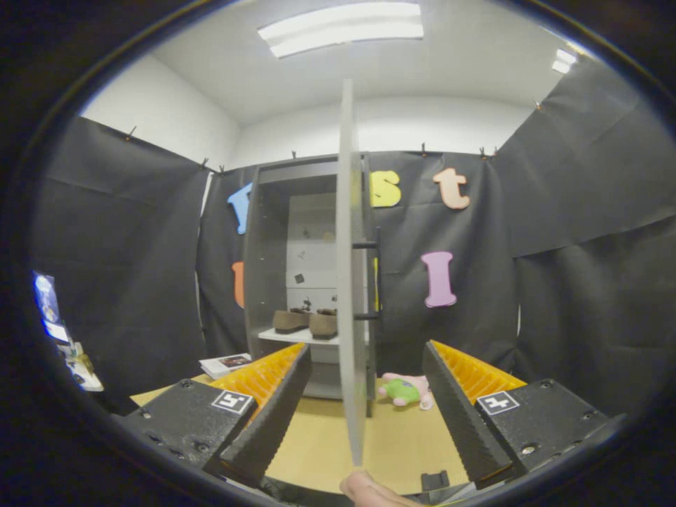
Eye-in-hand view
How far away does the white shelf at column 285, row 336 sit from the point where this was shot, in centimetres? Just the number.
63.8
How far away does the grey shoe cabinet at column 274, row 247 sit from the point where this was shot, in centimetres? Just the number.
85.5
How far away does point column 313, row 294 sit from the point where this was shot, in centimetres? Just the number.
90.1
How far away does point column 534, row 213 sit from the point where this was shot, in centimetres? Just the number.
79.5
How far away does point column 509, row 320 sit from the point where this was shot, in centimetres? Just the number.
93.3
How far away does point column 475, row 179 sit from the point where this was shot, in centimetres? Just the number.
114.0
